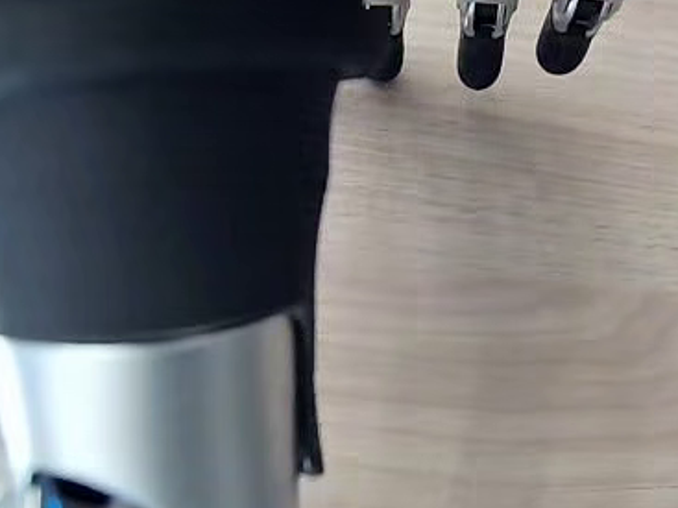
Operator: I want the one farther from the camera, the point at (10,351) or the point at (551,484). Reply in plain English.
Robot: That's the point at (551,484).
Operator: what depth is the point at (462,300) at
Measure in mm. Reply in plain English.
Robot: Somewhere near 284 millimetres.
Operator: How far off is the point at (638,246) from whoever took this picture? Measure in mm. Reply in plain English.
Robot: Approximately 287 millimetres.
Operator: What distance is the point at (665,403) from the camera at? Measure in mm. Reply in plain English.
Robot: Roughly 288 millimetres.
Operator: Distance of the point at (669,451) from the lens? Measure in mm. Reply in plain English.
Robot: About 286 millimetres from the camera.
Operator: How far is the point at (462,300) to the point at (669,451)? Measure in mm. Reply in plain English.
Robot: 139 millimetres
